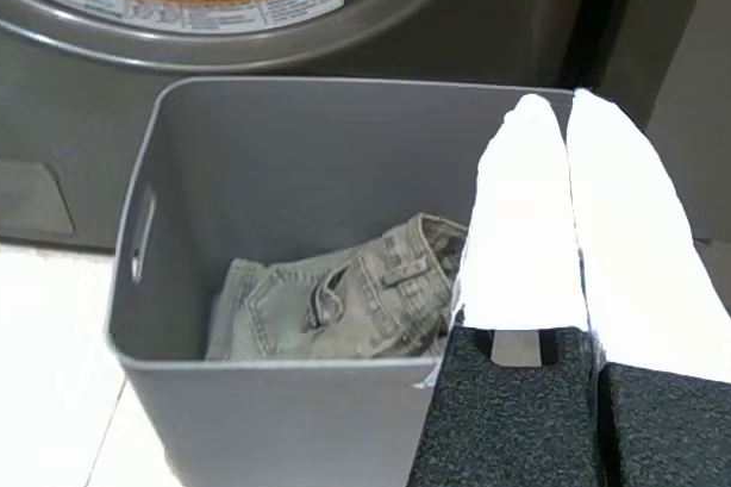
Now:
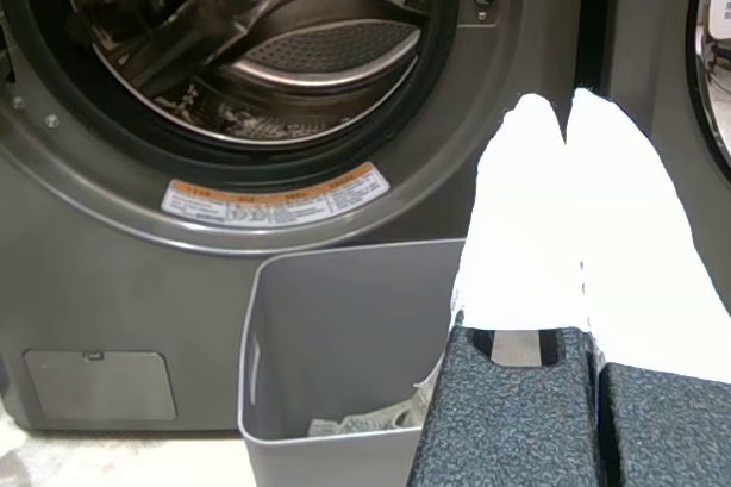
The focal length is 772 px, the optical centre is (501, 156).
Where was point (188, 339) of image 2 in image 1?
[82, 154]
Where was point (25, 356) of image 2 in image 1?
out of view
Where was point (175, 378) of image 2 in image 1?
[68, 193]
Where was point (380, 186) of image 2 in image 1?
out of view
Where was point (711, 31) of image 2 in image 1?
out of view
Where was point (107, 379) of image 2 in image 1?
out of view
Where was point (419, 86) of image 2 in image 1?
out of view
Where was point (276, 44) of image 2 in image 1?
out of view
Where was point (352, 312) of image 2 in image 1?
[286, 152]
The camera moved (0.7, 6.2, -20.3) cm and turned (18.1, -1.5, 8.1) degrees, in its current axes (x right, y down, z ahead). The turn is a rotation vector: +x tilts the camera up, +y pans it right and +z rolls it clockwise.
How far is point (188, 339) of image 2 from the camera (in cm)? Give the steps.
In image 1: (82, 154)
Lens distortion: small
With the camera's turn undone = (82, 154) rotated by (-18.1, 1.5, -8.1) degrees = (104, 466)
Shift in y = 466 - 339 = 127 px
Pixels from centre = 466 - 156 = 310 px
Depth = (focal length · move down - pixels from centre · move ahead) / shift = (772 · 6.2 - 310 · (-20.3)) / 127 = (4786.4 - (-6293)) / 127 = 11079.4 / 127 = 87.2 cm
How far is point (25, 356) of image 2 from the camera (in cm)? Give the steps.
In image 1: out of view, so can't triangulate
Estimated depth ≈ 87.8 cm
